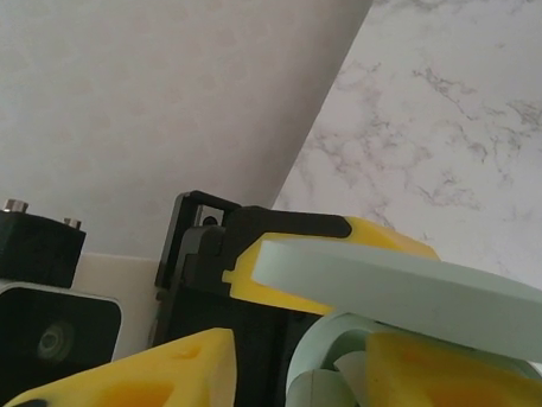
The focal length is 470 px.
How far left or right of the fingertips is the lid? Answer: Right by 1.9 centimetres
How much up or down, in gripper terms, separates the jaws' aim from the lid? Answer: Up by 3.0 centimetres
